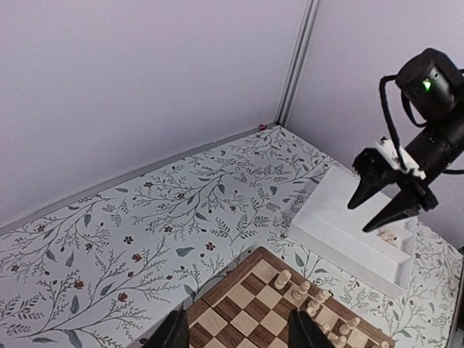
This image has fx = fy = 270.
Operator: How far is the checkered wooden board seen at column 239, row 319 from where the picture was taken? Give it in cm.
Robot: 33.7 cm, roughly.
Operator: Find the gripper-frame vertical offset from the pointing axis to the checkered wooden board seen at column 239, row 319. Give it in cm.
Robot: You'd move 22.3 cm down.
